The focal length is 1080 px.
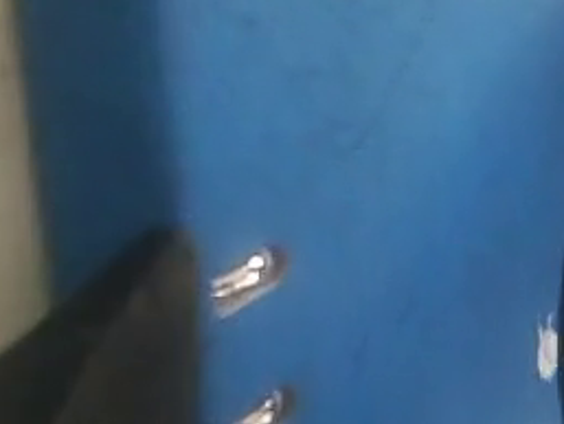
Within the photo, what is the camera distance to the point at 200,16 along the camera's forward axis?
0.414ft

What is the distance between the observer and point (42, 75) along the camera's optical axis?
0.443 ft

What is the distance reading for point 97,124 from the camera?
132 mm

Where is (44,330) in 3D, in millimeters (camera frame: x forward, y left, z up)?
(96, 20, -10)

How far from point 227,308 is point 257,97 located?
0.026 metres

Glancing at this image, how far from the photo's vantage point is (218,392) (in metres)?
0.137

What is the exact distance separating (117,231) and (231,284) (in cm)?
1.5

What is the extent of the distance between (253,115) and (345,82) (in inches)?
0.70

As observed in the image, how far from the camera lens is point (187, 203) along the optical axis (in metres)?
0.129

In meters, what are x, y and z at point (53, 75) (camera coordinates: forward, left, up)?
(0.134, 0.027, 0.017)

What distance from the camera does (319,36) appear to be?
14.1 cm

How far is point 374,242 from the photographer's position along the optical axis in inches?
6.11

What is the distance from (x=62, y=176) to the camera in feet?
0.451

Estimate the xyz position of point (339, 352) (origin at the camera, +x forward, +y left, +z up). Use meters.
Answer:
(0.152, -0.008, -0.019)

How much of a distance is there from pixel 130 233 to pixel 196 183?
10 millimetres

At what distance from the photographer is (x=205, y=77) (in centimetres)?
12.8
